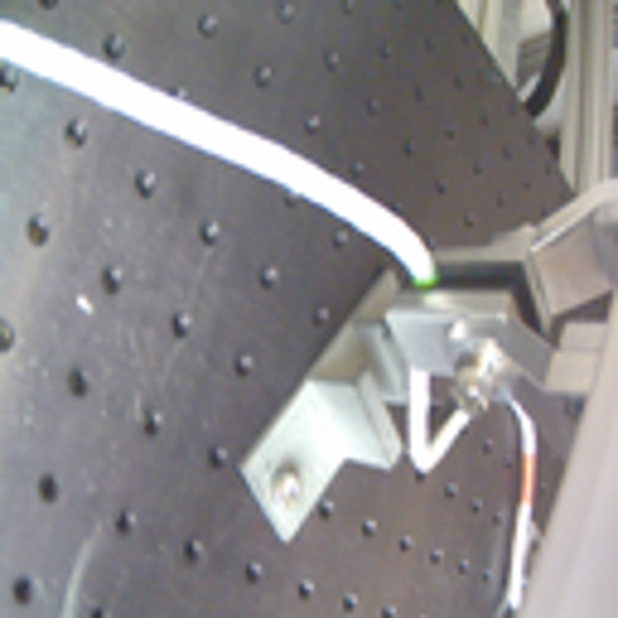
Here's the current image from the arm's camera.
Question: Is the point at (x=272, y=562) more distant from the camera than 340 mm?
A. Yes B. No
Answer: B. No

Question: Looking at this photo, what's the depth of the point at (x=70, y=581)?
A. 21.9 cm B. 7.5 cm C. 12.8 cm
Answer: C. 12.8 cm

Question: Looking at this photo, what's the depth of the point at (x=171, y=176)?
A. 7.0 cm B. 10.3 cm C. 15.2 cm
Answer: C. 15.2 cm

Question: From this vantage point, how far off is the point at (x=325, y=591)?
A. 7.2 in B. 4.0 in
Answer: A. 7.2 in

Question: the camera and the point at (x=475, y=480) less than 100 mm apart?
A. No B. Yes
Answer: A. No

